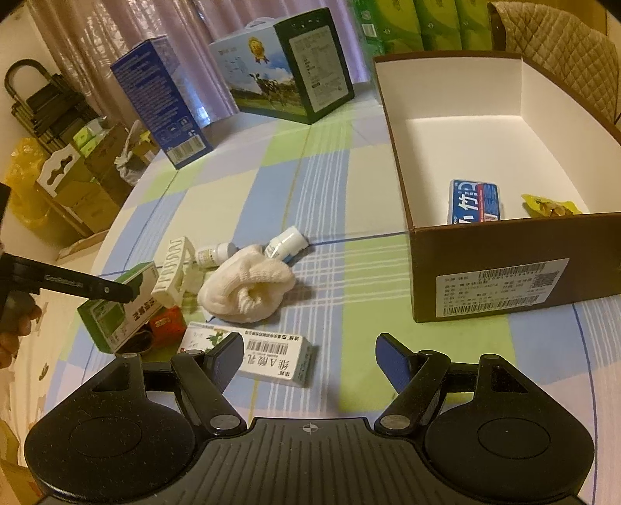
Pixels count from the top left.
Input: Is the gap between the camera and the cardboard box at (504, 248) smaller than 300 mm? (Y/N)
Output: Y
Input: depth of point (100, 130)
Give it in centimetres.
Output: 107.3 cm
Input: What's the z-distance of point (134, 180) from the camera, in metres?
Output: 1.038 m
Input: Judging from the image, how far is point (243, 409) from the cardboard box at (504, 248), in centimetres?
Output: 23.9 cm
